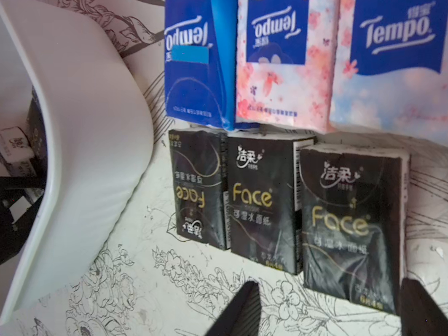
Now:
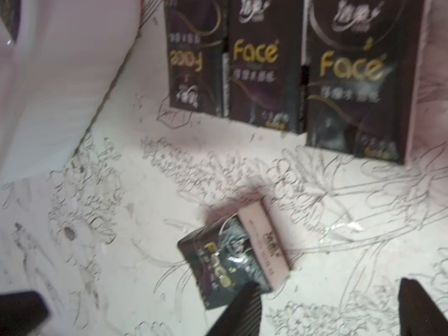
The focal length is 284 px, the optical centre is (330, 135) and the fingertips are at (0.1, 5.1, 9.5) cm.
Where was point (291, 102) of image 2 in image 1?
[287, 245]
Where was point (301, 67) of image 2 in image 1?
[294, 213]
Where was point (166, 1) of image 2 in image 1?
[171, 142]
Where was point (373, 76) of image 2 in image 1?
[361, 232]
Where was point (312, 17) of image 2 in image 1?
[300, 172]
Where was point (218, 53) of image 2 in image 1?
[219, 192]
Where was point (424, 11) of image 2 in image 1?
[402, 174]
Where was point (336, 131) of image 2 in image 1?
[331, 277]
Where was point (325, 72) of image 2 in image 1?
[316, 223]
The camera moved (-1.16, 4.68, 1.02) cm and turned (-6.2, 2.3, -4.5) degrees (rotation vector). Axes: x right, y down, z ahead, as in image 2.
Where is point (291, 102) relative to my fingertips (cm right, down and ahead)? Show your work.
Match in image 1: (287, 245)
Lens distortion: small, but non-square pixels can throw off triangulation
Estimated depth: about 13.0 cm
Right of the camera = (x - centre x) * depth / focal length = (291 - 330) * 13.0 / 284 = -1.8 cm
Down from the camera = (y - centre y) * depth / focal length = (102 - 135) * 13.0 / 284 = -1.5 cm
From the fingertips = (right, down, depth) - fingertips = (-1.8, -1.5, 13.0) - (0.1, 5.1, 9.5) = (-1.9, -6.6, 3.5) cm
Would closing now pinch that exact spot? no
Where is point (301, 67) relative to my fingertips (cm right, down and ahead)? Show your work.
Match in image 1: (294, 213)
Lens distortion: small, but non-square pixels can throw off triangulation
Estimated depth: about 12.7 cm
Right of the camera: about -1.3 cm
Down from the camera: about -2.8 cm
From the fingertips = (right, down, depth) - fingertips = (-1.3, -2.8, 12.7) - (0.1, 5.1, 9.5) = (-1.4, -7.9, 3.2) cm
Would closing now pinch that exact spot? no
